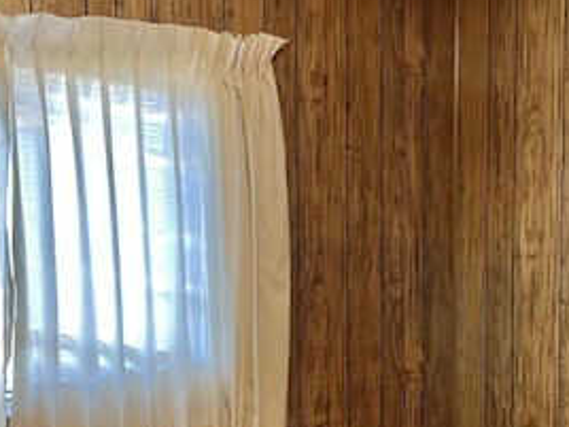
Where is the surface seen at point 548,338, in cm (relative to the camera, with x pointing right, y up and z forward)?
(105, -50, 378)

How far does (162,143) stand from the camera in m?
3.24

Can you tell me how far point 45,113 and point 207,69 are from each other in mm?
610

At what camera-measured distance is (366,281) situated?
388cm

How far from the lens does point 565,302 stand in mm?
3707

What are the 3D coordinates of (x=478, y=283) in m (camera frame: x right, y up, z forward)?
(0.83, -0.30, 4.07)

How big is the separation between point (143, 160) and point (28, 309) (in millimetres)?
604

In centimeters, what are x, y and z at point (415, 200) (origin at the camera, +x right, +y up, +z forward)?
(55, 5, 403)

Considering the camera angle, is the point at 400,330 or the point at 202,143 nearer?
the point at 202,143

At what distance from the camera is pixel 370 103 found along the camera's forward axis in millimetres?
3886

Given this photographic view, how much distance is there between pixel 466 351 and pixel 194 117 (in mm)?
1636

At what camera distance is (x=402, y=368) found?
400 centimetres

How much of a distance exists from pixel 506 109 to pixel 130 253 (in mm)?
1690

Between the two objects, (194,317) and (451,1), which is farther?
(451,1)

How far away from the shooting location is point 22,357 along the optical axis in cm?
298

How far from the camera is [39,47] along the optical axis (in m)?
3.03

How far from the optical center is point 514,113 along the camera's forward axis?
3.90 meters

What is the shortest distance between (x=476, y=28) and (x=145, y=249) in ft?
5.83

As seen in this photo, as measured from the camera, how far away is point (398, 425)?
3991 mm

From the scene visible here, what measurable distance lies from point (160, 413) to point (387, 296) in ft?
3.76
